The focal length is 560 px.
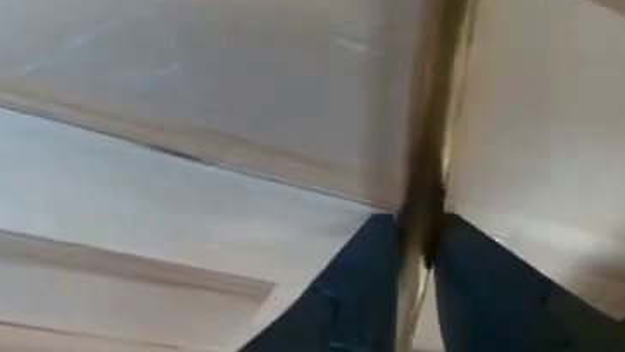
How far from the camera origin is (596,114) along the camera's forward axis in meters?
0.09

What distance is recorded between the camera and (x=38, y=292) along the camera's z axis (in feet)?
0.47

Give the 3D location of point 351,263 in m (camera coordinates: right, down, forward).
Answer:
(0.006, 0.013, 0.083)

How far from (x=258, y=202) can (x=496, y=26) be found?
0.185 ft

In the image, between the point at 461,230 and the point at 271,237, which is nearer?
the point at 461,230

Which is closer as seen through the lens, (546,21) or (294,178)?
(546,21)

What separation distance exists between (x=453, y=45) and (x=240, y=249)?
66mm

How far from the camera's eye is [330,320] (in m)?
0.07

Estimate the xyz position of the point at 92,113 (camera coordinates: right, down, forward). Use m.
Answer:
(-0.036, -0.011, 0.096)

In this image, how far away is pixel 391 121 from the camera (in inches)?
3.62

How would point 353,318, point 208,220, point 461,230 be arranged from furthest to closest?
point 208,220 → point 461,230 → point 353,318

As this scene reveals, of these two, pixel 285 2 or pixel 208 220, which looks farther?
pixel 208 220

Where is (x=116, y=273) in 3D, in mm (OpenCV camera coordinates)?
(-44, 22, 133)

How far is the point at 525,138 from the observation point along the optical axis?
0.09 meters

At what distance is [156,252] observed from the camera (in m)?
0.13

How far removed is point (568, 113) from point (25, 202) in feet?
0.34

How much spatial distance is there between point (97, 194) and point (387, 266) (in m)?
0.06

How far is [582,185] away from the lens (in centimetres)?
10.0

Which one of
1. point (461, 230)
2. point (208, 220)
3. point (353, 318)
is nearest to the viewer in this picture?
point (353, 318)

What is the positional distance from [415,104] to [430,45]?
11 millimetres

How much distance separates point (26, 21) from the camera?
0.08 meters

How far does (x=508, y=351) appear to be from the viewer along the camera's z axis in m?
0.07

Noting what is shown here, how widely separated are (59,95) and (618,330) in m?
0.09
